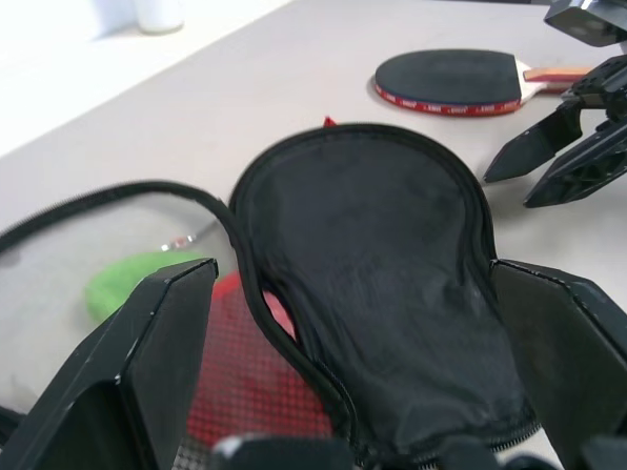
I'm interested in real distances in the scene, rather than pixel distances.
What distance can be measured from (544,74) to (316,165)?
0.25m

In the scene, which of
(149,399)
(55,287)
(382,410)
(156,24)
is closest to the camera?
(149,399)

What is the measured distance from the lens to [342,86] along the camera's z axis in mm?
440

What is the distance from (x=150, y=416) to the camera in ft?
0.21

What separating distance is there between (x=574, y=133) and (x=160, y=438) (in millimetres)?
299

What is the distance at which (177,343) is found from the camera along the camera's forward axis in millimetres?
76

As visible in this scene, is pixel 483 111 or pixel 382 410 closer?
pixel 382 410

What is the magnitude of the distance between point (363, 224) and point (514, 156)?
0.382 ft

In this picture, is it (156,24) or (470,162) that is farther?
(156,24)

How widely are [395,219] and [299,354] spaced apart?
0.12m

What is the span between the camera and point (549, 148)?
274 mm

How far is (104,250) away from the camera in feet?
0.89

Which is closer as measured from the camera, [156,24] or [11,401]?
[11,401]

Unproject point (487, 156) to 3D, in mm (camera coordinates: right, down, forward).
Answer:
(134, -61, 316)

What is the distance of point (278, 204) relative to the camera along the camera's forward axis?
0.930 ft

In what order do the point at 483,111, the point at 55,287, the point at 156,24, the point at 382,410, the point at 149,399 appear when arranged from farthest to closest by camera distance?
the point at 156,24 > the point at 483,111 > the point at 55,287 > the point at 382,410 > the point at 149,399

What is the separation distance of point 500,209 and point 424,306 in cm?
10.0

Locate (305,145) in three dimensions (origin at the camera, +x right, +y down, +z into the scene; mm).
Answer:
(-6, -71, 327)

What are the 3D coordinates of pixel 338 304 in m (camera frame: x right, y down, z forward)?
(0.013, 0.037, 0.222)

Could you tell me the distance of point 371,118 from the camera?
383 mm

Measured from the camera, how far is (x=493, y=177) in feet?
0.93

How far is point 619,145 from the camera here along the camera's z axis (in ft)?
0.65

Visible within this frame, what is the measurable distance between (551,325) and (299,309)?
0.491ft
